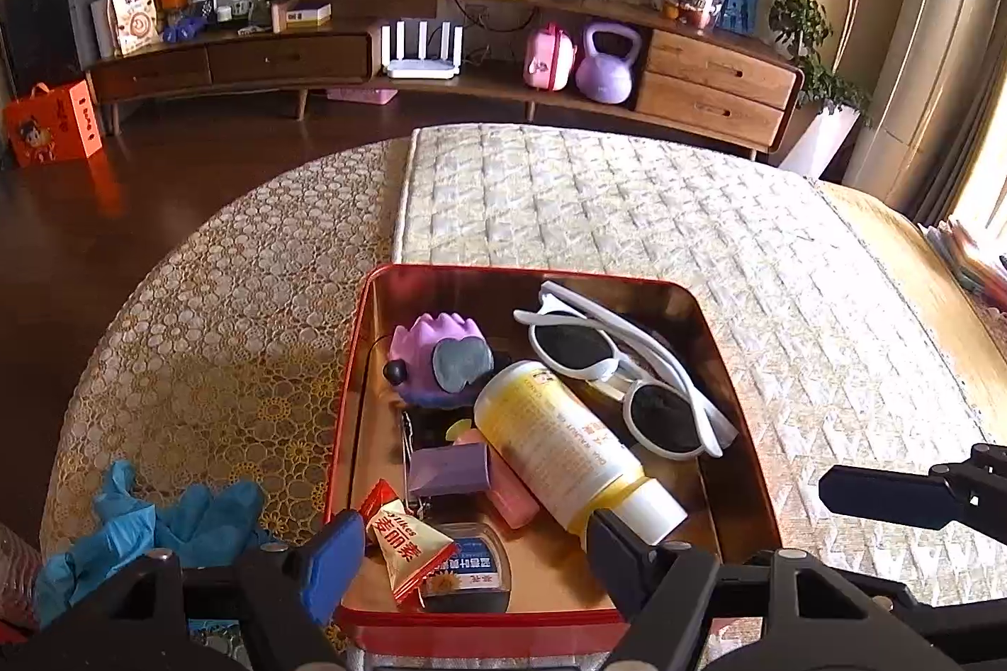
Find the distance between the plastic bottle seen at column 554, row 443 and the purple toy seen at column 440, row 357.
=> Around 6.5 centimetres.
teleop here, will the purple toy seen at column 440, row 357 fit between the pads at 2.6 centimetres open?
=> No
